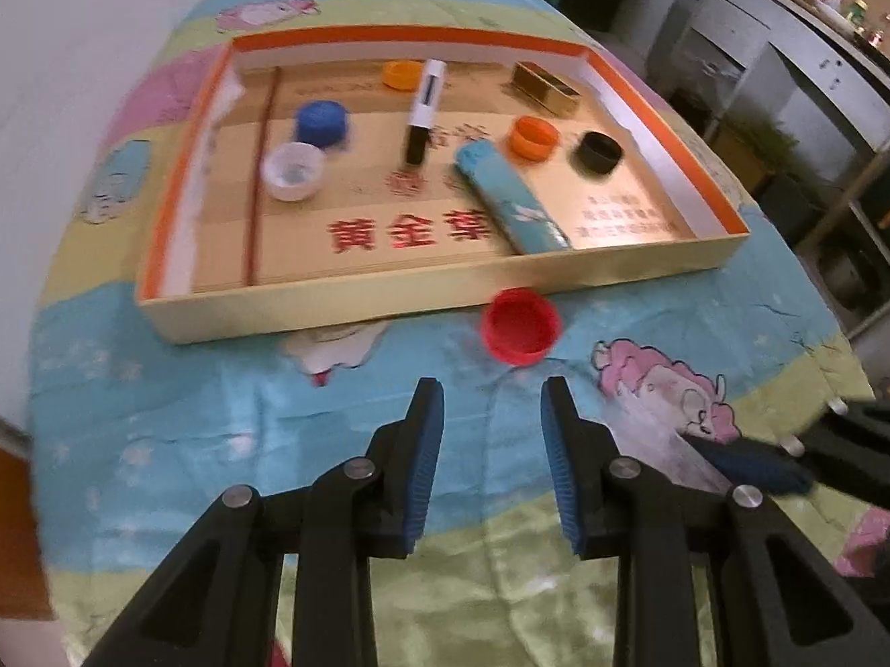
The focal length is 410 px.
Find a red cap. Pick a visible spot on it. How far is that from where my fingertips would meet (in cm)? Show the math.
Where the fingertips would meet: pixel (493, 390), depth ~ 13.1 cm
Red cap: pixel (520, 324), depth ~ 16.5 cm
Ahead = object depth - fingertip depth = 16.5 - 13.1 = 3.4 cm
Right of the fingertips ~ 1.1 cm
Down from the fingertips ~ -1.8 cm
Distance = sqrt(ahead**2 + right**2 + down**2) = sqrt(3.4**2 + 1.1**2 + (-1.8)**2) = 4.0 cm
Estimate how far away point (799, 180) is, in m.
1.025
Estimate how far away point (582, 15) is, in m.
1.857
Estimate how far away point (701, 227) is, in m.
0.241
